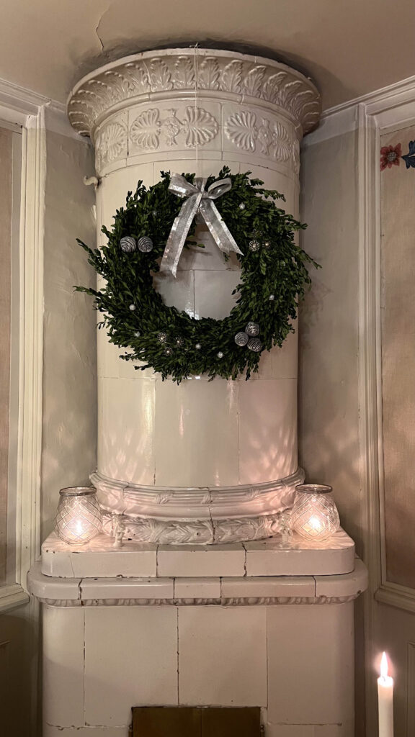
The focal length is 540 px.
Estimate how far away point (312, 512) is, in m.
1.776
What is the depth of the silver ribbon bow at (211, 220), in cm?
168.7
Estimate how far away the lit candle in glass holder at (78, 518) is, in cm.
175.9
